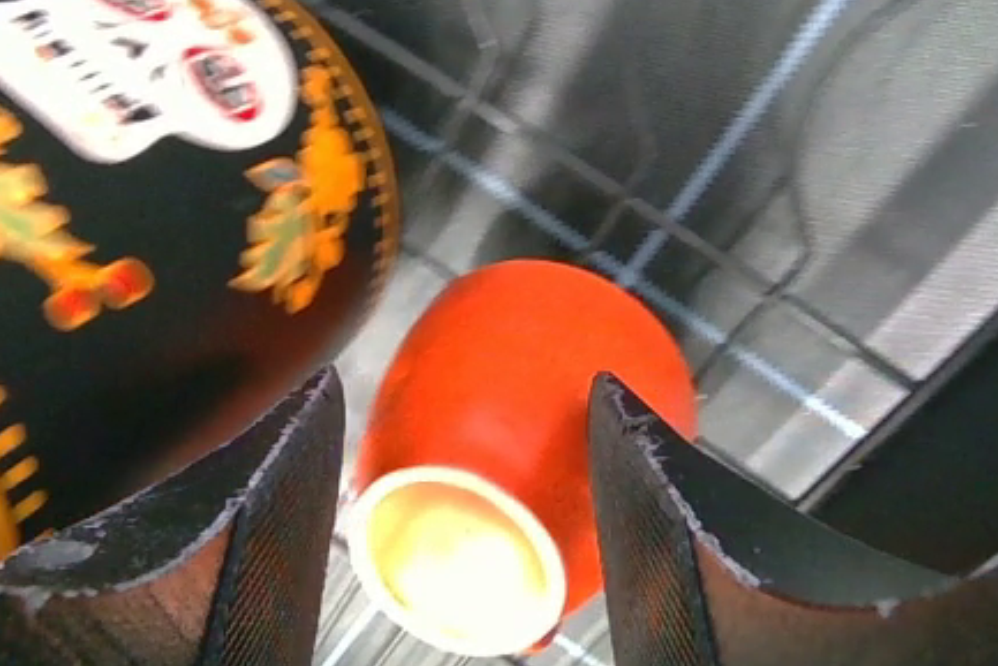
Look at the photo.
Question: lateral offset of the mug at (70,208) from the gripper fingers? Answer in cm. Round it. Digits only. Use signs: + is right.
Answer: -5

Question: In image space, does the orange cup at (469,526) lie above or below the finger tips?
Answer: below

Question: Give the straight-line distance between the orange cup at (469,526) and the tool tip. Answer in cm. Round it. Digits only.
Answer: 2

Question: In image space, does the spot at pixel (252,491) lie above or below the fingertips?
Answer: below

